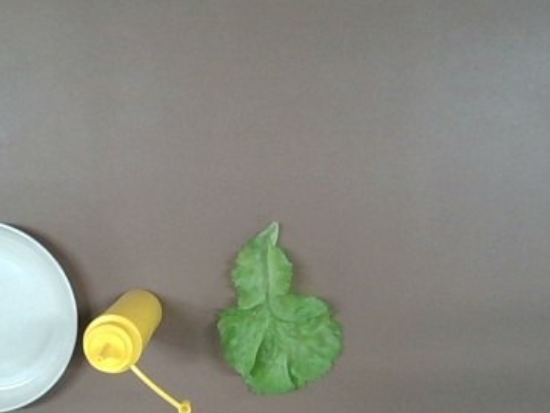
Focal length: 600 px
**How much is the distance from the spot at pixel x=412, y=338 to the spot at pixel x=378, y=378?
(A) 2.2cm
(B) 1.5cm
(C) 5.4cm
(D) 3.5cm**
(C)

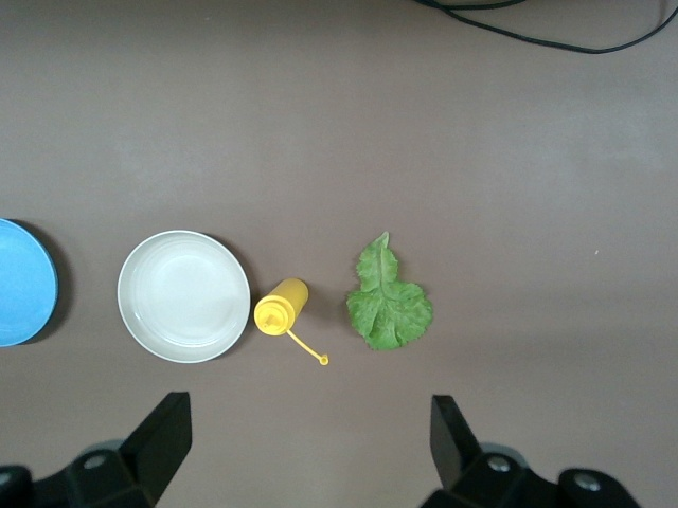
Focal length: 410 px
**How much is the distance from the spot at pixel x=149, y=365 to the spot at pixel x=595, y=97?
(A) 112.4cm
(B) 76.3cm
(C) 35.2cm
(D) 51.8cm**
(B)

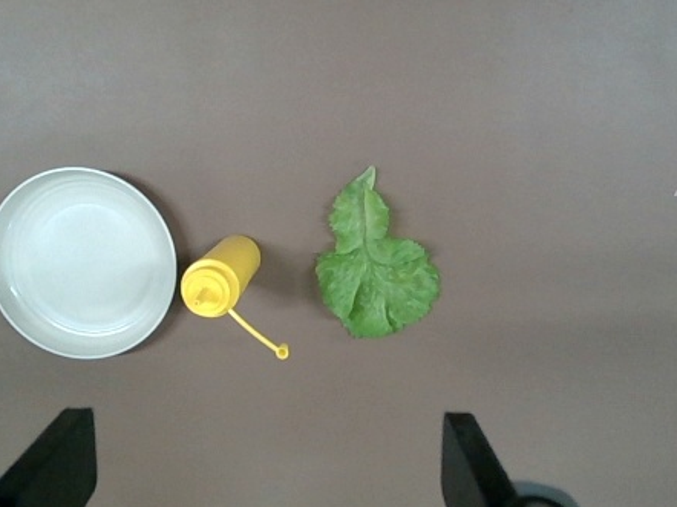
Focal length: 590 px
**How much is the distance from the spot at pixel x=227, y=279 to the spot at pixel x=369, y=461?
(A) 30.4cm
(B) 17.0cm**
(A)

